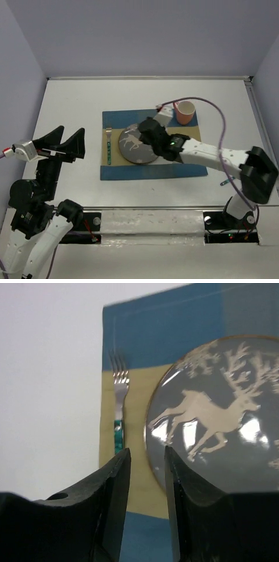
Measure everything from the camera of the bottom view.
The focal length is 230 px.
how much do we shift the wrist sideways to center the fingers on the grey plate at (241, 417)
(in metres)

My estimate is 0.102 m to the right.

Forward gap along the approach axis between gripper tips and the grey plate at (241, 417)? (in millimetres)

90 mm forward.

